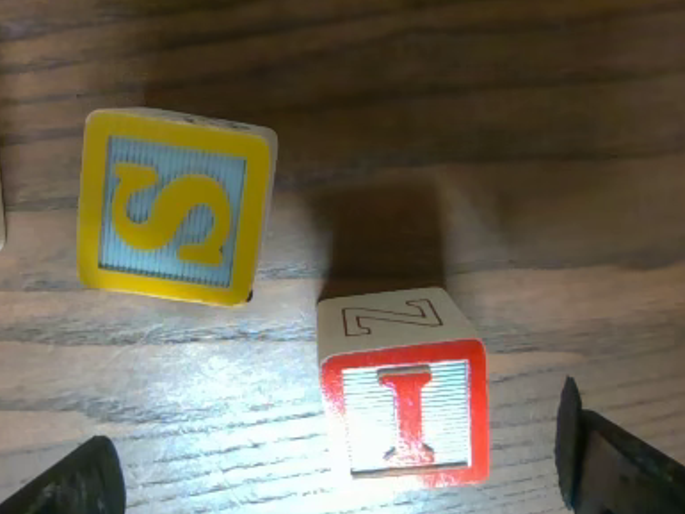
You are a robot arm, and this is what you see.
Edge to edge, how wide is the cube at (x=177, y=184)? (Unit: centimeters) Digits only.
3
